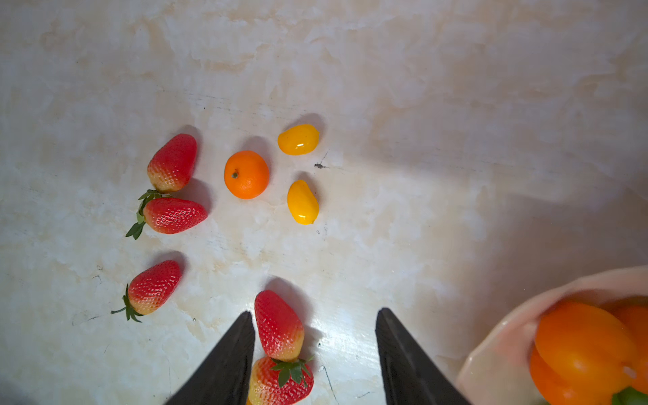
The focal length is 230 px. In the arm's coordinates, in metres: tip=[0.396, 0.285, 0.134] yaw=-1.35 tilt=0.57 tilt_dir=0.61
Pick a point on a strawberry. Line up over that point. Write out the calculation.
Strawberry: pixel (149, 290)
Where the gripper would land: (347, 263)
Offset right in the picture: about -0.196 m
Offset up in the picture: about -0.032 m
Picture right, in the arm's axes = (cos(yaw), sin(yaw)) = (cos(-1.35), sin(-1.35)) = (0.219, -0.976)
Picture up, in the arm's axes = (-sin(yaw), cos(yaw)) = (0.976, 0.219)
Move = offset right * picture right + offset up * picture up = -0.196 * (0.219, -0.976) + (-0.032) * (0.976, 0.219) = (-0.074, 0.184) m
Target = tip + move = (0.396, 0.285) + (-0.074, 0.184) = (0.322, 0.469) m
Length of the move = sqrt((-0.074)^2 + 0.184^2) = 0.198 m
Lined up before the move (within 0.02 m)? 0.198 >= 0.02, so no
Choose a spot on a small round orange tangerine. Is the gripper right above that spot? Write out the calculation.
Small round orange tangerine: pixel (246, 174)
Where the gripper would land: (347, 263)
Offset right in the picture: about -0.088 m
Offset up in the picture: about 0.074 m
Picture right, in the arm's axes = (cos(yaw), sin(yaw)) = (cos(-1.35), sin(-1.35)) = (0.219, -0.976)
Picture up, in the arm's axes = (-sin(yaw), cos(yaw)) = (0.976, 0.219)
Move = offset right * picture right + offset up * picture up = -0.088 * (0.219, -0.976) + 0.074 * (0.976, 0.219) = (0.053, 0.102) m
Target = tip + move = (0.396, 0.285) + (0.053, 0.102) = (0.449, 0.387) m
Length of the move = sqrt(0.053^2 + 0.102^2) = 0.115 m
Lined up (within 0.02 m)? 0.115 >= 0.02, so no
